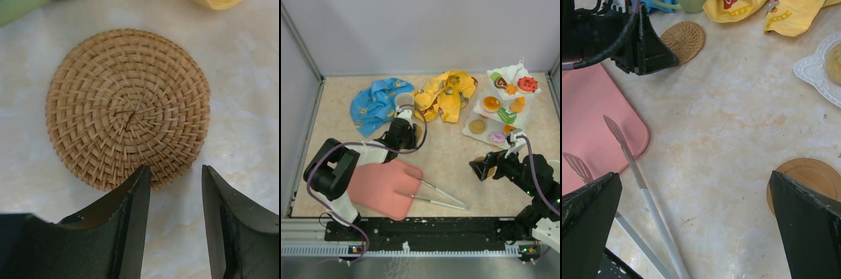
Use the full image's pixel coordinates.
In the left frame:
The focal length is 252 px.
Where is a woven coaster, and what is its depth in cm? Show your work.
Position in the image: (128, 107)
Endpoints: (45, 110), (209, 110)
Span in the image = 209 - 45 = 164 px
True span ~ 10.0 cm
Depth = focal length * true span / span in the image = 252 * 10.0 / 164 = 15.4 cm
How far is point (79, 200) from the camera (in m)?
0.152
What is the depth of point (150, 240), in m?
0.160
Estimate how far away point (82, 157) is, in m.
0.148
